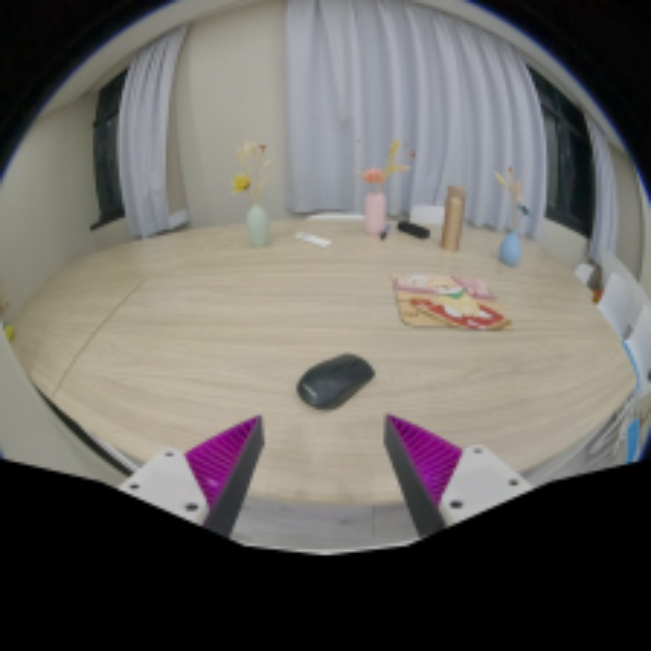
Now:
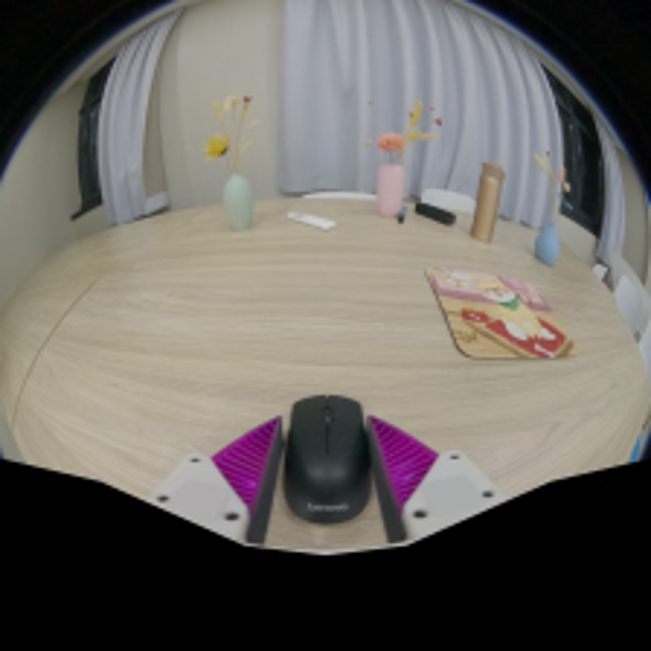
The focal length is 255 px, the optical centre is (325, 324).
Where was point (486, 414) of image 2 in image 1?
[415, 355]
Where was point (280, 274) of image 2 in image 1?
[291, 279]
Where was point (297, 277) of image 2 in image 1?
[302, 281]
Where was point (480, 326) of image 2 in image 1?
[423, 308]
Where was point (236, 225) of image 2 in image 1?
[257, 243]
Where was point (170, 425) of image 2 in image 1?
[225, 360]
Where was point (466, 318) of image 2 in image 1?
[413, 303]
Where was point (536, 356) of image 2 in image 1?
[466, 327]
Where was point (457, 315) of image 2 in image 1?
[407, 301]
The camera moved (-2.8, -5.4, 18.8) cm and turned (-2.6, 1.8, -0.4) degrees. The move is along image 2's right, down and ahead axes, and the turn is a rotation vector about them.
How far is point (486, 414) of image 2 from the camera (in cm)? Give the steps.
Match in image 1: (415, 355)
Lens distortion: too large to triangulate
Depth by eye ≈ 19.7 cm
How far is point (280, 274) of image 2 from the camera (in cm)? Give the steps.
Match in image 1: (291, 279)
Lens distortion: small
Without the rotation = (291, 279) rotated by (2.6, -1.8, 0.4) degrees = (283, 266)
Disparity in y = 266 - 274 = -8 px, too small to triangulate
Depth by eye ≈ 38.5 cm
